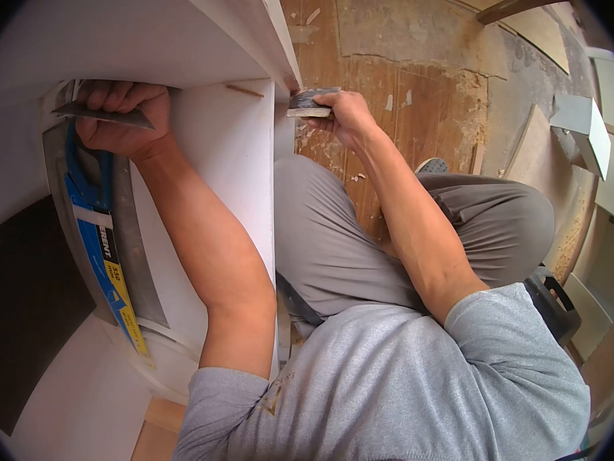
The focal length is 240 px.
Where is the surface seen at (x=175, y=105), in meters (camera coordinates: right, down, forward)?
(-0.167, -0.163, 0.240)

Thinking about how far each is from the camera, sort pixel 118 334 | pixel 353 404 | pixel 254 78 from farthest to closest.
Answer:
pixel 118 334, pixel 254 78, pixel 353 404

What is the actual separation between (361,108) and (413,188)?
0.512 ft

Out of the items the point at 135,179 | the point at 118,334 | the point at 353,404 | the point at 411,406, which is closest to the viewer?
the point at 411,406

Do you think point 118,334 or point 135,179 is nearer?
point 135,179

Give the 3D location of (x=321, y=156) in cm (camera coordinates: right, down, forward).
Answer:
(4.5, -22.3, 69.1)

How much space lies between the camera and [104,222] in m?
0.301

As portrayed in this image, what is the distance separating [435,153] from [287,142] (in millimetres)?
482

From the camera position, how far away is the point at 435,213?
0.307 metres

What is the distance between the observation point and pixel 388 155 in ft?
1.103

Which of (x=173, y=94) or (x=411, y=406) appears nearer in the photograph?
(x=411, y=406)

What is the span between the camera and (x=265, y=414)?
0.182m

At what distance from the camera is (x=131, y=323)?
1.338ft

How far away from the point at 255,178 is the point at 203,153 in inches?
3.00

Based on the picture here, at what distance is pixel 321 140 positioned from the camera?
26.38 inches

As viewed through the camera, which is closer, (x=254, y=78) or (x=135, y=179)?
(x=254, y=78)

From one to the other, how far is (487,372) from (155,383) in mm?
953

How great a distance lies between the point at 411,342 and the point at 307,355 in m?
0.140

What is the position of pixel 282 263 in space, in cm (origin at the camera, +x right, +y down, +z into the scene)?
(-4.7, 6.4, 45.3)

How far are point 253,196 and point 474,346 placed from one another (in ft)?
1.052

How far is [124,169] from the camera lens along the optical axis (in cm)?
28.1

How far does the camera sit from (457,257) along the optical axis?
0.293 m

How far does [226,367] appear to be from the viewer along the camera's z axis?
224 mm
